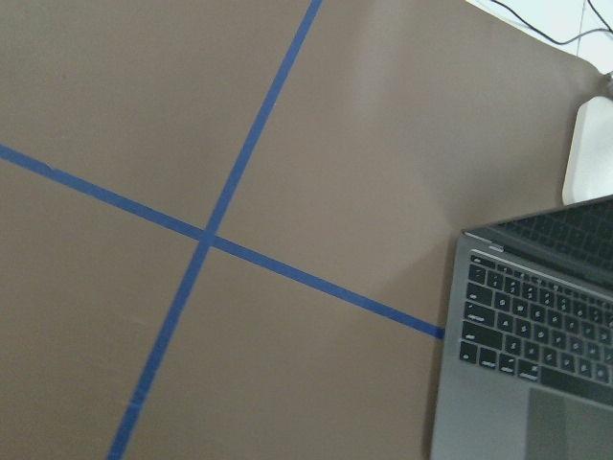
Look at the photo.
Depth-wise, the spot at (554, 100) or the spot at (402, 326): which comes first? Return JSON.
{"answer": "spot at (402, 326)"}
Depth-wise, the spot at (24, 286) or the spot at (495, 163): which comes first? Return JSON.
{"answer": "spot at (24, 286)"}
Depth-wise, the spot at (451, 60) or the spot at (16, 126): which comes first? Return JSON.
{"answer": "spot at (16, 126)"}
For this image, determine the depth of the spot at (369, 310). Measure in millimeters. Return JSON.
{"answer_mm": 388}
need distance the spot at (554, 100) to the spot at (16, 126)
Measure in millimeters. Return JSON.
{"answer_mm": 554}
